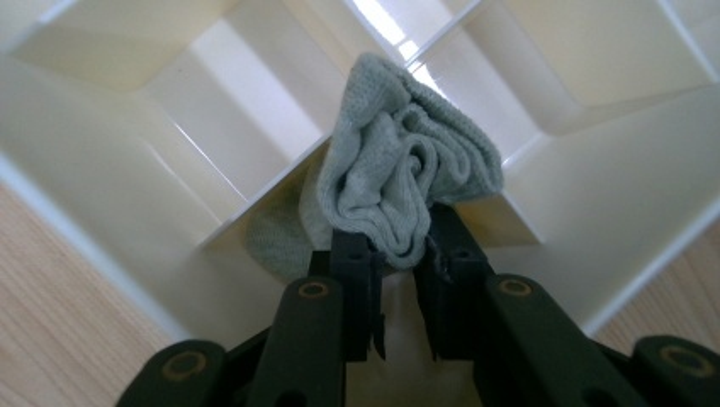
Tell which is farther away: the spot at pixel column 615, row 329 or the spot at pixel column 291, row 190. The spot at pixel column 615, row 329 is more distant.
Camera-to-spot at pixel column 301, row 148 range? 13.3 cm.
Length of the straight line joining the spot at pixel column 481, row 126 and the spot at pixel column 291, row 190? 7.5 cm
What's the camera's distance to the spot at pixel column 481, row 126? Approximately 13.9 cm.
